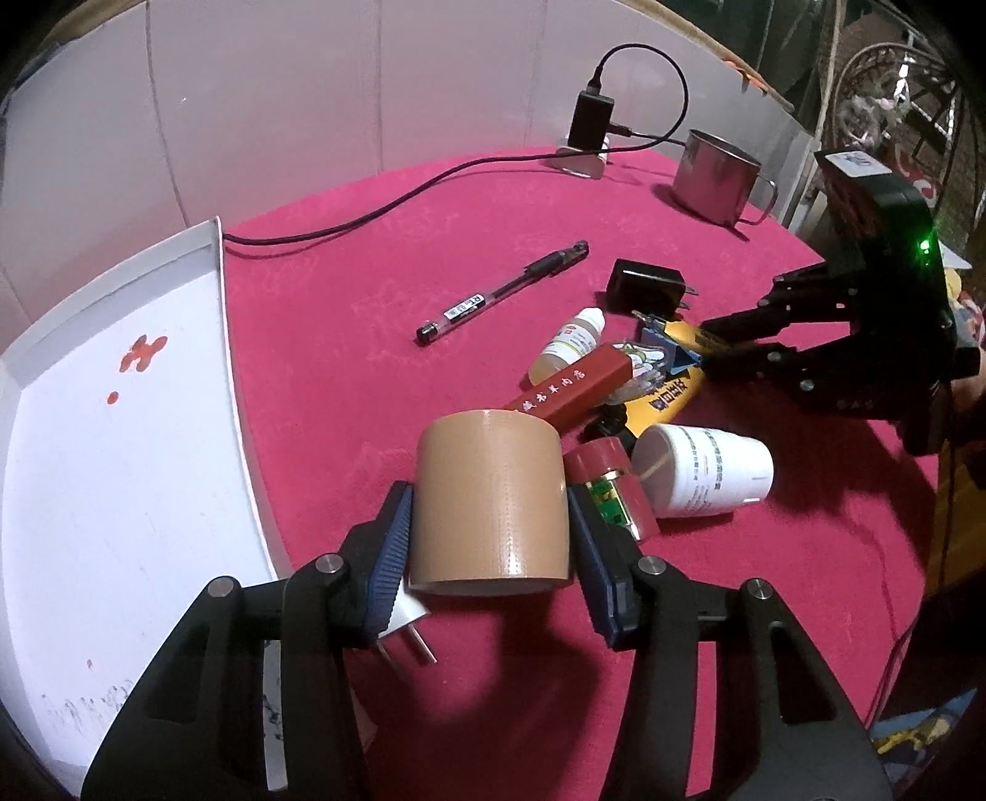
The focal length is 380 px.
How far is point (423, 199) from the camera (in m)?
0.28
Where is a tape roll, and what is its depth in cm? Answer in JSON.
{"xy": [490, 509], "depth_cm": 9.1}
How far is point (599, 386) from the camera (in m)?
0.15
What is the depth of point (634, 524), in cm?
11.2
